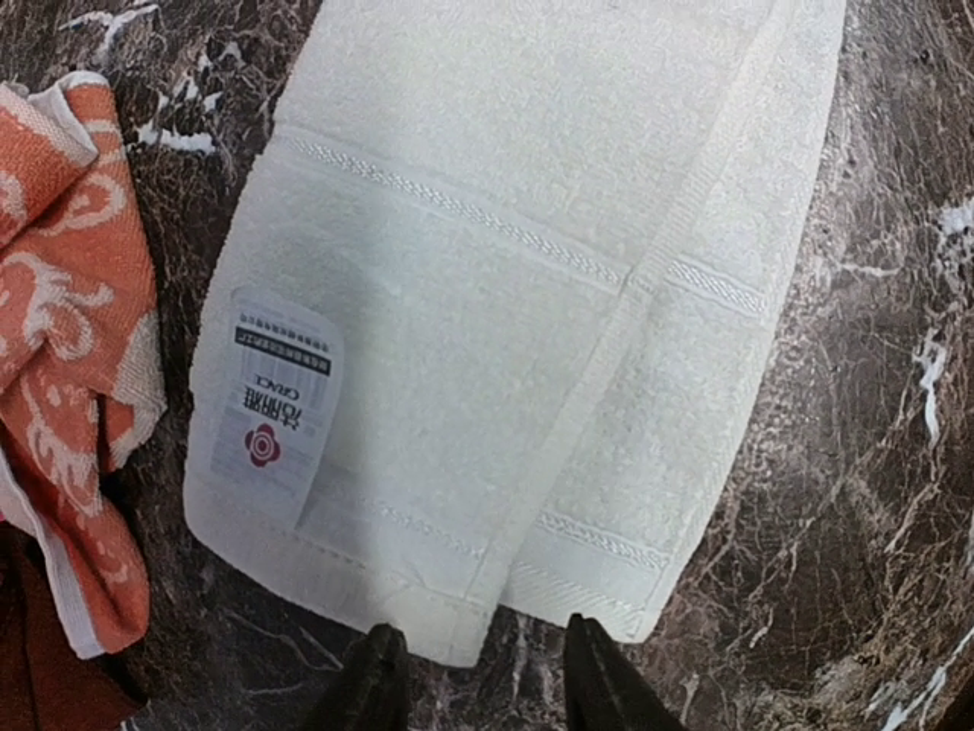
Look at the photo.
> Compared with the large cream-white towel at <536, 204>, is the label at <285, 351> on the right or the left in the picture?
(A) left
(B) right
(A)
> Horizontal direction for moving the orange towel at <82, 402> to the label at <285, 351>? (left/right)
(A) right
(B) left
(A)
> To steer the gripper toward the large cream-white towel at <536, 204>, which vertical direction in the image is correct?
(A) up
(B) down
(A)
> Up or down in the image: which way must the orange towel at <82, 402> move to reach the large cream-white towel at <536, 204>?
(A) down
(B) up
(B)
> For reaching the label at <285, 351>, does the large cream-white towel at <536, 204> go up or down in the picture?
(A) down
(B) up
(A)
